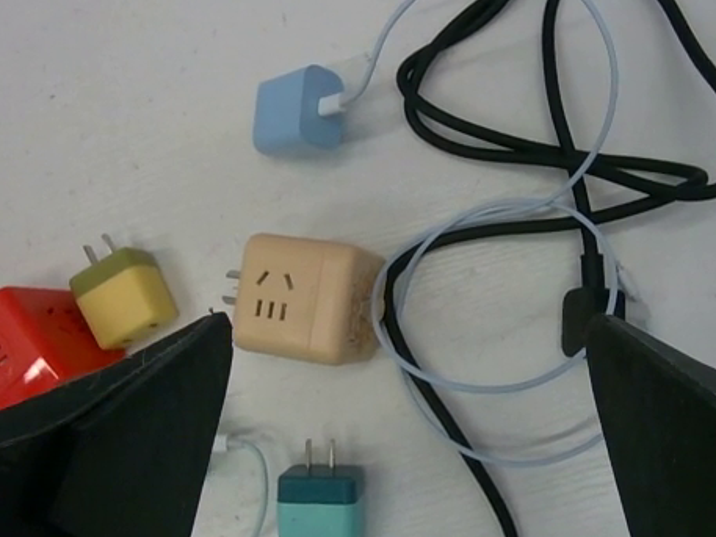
Along the viewing direction, how far away is the light blue charger @ [295, 111]?
A: 311 mm
B: 153 mm
A
Camera distance of the red cube @ [2, 354]?
A: 587 mm
B: 299 mm
B
how wide would u say the yellow plug @ [121, 298] is
A: 17 mm
B: 47 mm
C: 28 mm
D: 77 mm
B
Depth check: which is nearer the camera, the beige socket cube @ [307, 298] or the yellow plug @ [121, 298]?
A: the yellow plug
B: the beige socket cube
B
